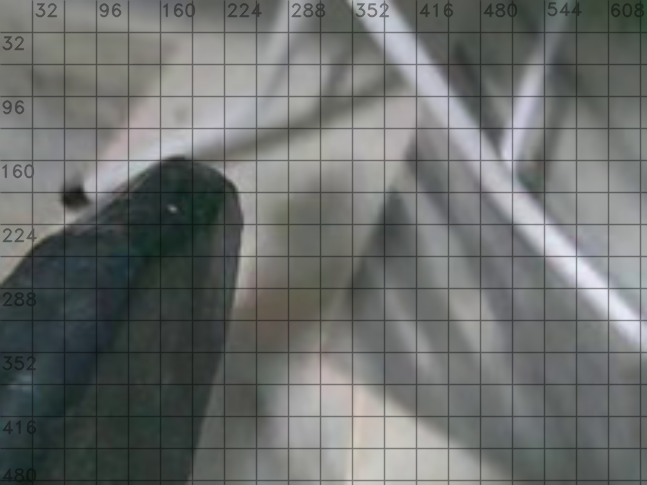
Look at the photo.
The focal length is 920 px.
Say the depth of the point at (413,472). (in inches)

29.6

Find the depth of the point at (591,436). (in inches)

29.0

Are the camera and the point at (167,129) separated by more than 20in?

yep

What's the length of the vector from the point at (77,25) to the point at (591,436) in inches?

27.7

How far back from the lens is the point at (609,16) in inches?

36.7

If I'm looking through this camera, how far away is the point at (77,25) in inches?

41.2

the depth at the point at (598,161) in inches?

33.3

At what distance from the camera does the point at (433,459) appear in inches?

29.7

